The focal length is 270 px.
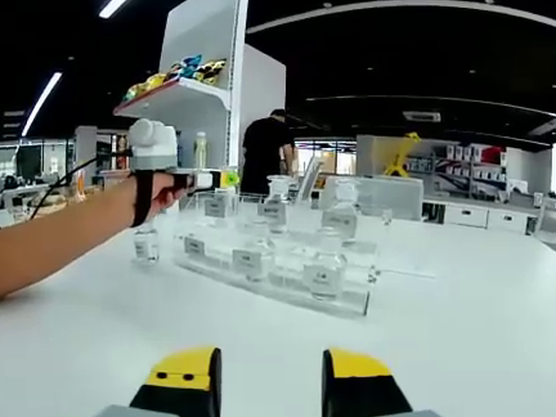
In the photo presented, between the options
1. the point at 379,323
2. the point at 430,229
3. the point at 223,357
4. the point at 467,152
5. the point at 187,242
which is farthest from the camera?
the point at 467,152

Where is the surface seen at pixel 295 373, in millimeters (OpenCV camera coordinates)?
(15, 141, 202)

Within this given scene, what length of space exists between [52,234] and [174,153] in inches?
8.44

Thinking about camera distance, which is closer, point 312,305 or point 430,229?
point 312,305

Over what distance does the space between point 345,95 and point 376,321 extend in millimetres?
5160

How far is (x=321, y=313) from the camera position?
310mm

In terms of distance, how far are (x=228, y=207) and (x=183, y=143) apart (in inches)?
39.76

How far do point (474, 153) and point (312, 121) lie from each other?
11.571ft

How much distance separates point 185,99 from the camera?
1.126 metres

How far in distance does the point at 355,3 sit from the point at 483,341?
118.73 inches

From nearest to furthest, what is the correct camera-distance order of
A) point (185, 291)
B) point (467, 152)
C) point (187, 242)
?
1. point (185, 291)
2. point (187, 242)
3. point (467, 152)

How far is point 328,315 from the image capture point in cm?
30.3

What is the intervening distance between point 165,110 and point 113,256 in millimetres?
1036

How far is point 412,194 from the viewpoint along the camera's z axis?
1.044m

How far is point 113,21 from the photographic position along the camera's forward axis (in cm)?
223.2

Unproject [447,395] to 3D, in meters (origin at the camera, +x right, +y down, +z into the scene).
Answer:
(0.141, 0.152, 0.151)

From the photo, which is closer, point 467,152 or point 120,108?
point 120,108

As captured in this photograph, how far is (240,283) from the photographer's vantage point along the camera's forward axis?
0.383 metres

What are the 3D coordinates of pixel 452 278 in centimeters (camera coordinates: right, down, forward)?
(31.5, 12.3, 40.6)

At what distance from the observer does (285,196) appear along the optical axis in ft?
1.426

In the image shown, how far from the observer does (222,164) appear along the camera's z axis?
4.028ft

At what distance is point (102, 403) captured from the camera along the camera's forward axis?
132mm

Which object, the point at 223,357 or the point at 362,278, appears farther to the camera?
the point at 362,278
